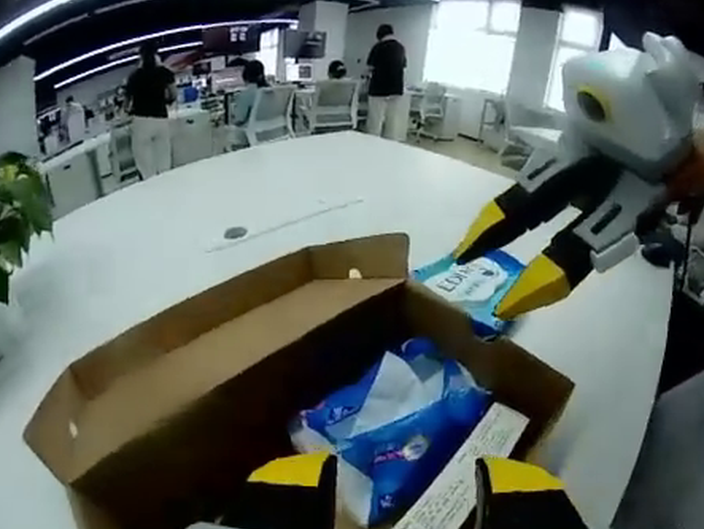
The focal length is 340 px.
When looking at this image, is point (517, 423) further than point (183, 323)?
No

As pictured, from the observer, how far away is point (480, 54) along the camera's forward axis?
12.714 feet

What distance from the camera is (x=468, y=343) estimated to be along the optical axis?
228 mm

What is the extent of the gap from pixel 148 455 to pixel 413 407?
17.1 cm

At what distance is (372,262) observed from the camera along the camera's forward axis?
0.995 ft

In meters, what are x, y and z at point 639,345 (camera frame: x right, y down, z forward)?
(0.366, 0.095, 0.303)

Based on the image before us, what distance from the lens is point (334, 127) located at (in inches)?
122.96

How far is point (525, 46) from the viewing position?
335.7 cm

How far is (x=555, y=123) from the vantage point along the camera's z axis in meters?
3.28

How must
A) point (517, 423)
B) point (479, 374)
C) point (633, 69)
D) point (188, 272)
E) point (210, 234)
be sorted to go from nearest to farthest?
point (633, 69)
point (517, 423)
point (479, 374)
point (188, 272)
point (210, 234)

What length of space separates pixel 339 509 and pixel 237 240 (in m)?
0.41

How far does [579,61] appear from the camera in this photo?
12.9 centimetres

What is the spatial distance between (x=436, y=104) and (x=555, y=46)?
186.5cm

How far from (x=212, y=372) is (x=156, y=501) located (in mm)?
103

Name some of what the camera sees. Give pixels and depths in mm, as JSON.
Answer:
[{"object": "open brown cardboard shoe box", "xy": [188, 342], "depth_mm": 297}, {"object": "crumpled blue soft pack", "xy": [396, 421], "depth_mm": 185}, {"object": "long white strip", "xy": [453, 488], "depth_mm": 142}, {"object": "table", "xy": [123, 247], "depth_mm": 511}]

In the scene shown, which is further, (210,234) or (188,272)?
(210,234)

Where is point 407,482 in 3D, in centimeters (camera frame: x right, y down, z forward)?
(3.0, 13.4, 17.4)

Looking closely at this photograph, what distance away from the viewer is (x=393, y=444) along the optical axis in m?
0.18
